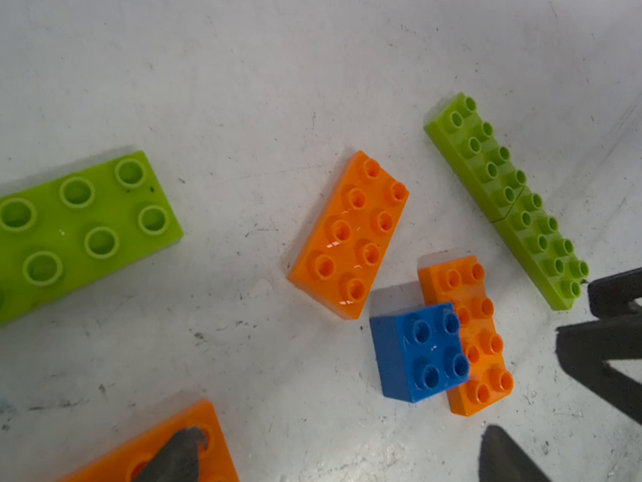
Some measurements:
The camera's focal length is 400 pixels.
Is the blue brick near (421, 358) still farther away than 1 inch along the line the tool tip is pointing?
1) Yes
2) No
1
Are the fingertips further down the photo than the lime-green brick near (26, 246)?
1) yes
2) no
1
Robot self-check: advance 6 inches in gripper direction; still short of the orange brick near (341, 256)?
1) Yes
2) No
2
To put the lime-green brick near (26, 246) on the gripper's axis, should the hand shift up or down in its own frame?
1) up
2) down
1
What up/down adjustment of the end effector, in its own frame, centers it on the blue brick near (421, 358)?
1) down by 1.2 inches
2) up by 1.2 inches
1
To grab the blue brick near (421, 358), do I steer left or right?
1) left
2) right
2
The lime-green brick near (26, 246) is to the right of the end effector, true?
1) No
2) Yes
1
